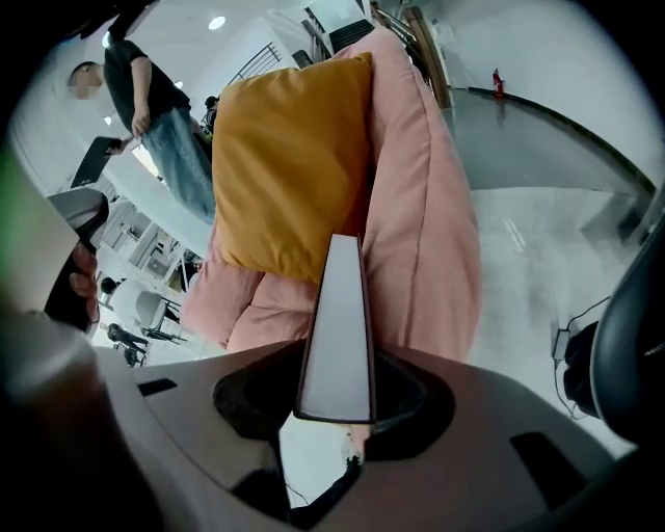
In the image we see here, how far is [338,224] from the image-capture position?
299mm

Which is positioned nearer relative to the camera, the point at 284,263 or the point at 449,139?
the point at 449,139

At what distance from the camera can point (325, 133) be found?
8.29 inches

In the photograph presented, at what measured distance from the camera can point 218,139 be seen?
226mm

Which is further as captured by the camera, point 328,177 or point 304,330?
point 304,330

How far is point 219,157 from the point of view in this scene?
242 millimetres

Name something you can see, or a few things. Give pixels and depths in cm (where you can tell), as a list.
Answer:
- pink sofa [425,240]
- mustard cushion [291,155]: 22.9 cm
- book [339,312]

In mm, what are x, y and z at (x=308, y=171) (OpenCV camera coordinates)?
(-51, -157, 242)

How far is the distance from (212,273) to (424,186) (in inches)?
19.90

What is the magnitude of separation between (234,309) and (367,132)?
519 millimetres

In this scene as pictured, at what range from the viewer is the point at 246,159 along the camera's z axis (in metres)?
0.236

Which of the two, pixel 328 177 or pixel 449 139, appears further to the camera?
pixel 328 177

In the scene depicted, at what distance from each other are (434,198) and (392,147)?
0.342 feet

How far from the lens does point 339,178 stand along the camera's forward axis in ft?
0.821

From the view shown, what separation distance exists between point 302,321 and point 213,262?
1.036 feet

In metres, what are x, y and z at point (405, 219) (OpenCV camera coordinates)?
(0.064, -0.042, 0.140)

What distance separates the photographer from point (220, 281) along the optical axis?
373 millimetres

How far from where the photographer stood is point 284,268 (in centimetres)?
35.9
